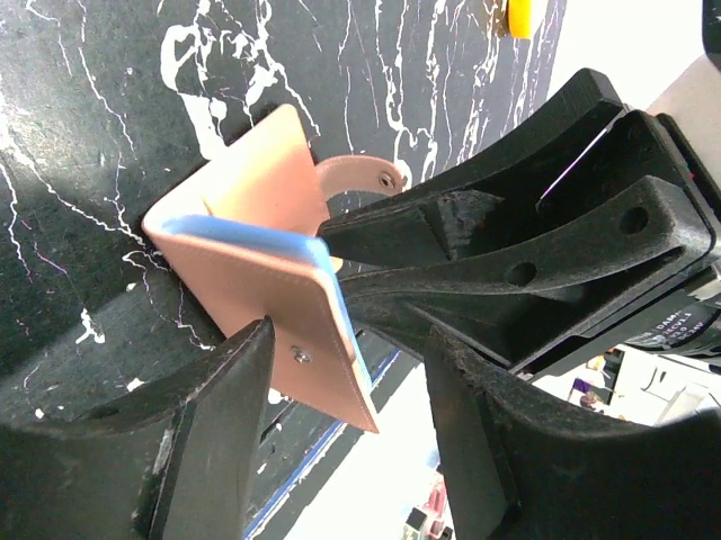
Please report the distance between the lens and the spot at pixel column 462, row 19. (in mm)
approximately 307mm

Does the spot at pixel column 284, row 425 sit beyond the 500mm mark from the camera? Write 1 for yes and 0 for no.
0

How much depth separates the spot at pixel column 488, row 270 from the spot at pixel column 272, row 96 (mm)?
approximately 46mm

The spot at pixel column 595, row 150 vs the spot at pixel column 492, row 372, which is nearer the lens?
the spot at pixel column 492, row 372

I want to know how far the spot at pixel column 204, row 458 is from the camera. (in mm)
approximately 82mm

